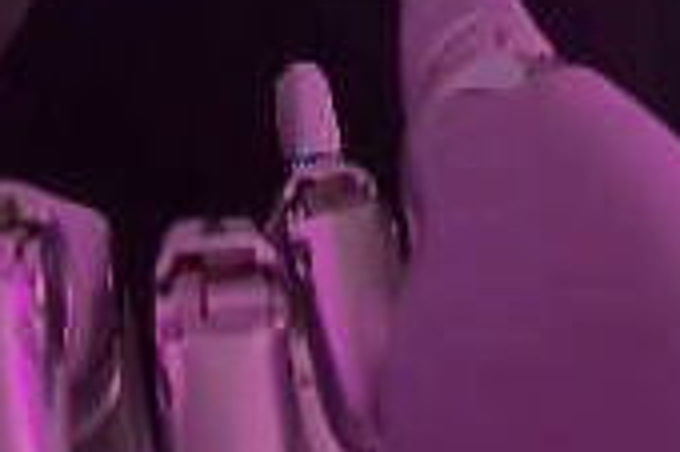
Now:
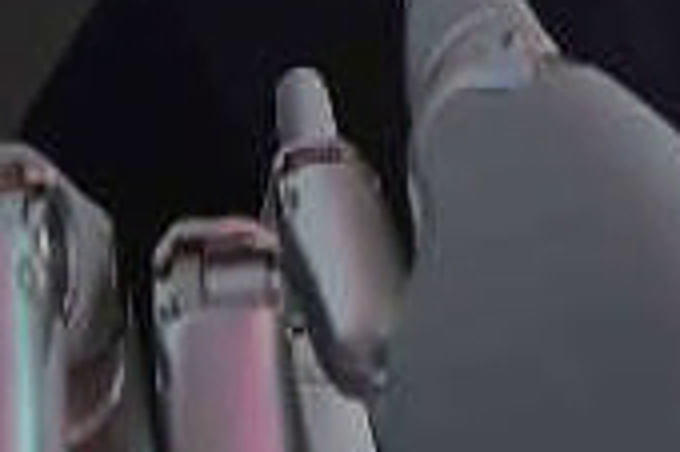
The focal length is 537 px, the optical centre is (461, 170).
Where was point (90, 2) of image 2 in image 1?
out of view
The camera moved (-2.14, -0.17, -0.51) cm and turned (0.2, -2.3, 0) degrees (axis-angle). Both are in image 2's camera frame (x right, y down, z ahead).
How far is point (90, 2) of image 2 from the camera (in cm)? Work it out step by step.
Same point in image 1: out of view, so can't triangulate
Estimated depth: about 24.1 cm
